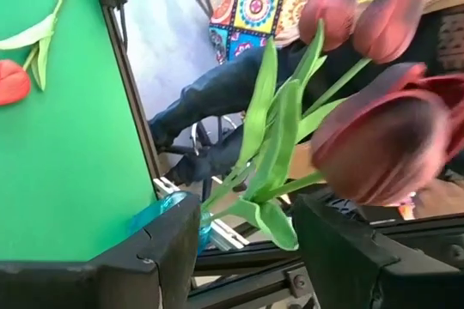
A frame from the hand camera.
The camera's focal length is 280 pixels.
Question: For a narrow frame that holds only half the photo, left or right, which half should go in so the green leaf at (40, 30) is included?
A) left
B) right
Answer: A)

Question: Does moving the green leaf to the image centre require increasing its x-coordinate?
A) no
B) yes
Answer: B)

